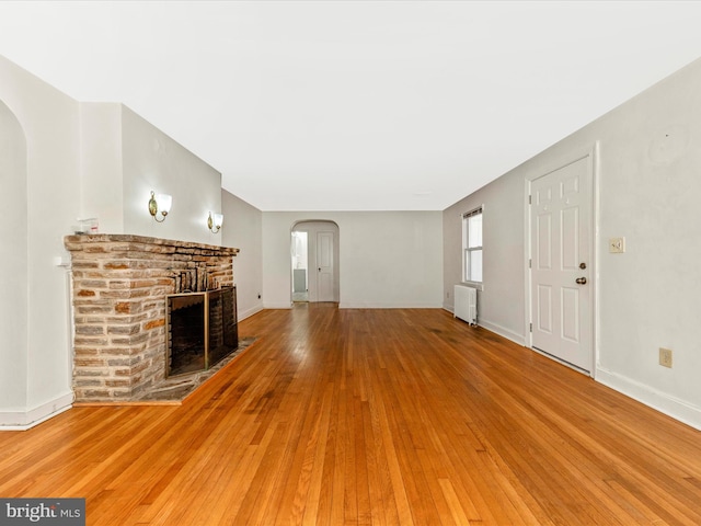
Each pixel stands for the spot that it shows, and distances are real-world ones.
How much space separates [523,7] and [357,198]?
14.8 feet

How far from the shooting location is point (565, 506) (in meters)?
1.42

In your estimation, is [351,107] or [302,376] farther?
[302,376]

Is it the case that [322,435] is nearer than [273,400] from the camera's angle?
Yes

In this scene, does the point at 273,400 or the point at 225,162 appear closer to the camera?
the point at 273,400

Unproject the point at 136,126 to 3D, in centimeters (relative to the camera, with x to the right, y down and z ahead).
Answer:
(-188, -120, 271)

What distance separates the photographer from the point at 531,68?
2.08m

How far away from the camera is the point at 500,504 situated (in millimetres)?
1432

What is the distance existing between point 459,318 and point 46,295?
5870mm

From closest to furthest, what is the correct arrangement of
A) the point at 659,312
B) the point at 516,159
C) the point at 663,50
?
1. the point at 663,50
2. the point at 659,312
3. the point at 516,159

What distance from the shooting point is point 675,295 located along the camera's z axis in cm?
220

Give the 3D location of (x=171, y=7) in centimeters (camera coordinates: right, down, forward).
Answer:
(-91, -130, 156)

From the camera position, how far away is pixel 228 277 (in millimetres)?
4191

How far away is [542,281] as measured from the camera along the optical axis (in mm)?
3686

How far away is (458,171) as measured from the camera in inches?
171

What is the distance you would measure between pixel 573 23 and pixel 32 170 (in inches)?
140

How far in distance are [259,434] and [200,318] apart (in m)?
1.61

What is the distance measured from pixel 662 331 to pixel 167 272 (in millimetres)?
4132

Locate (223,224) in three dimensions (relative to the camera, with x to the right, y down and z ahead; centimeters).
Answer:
(-223, -69, 543)

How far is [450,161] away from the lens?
12.9 feet

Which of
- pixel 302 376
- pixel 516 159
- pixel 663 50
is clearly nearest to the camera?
pixel 663 50

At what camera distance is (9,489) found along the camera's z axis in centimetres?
154

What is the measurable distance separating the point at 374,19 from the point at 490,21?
63 cm
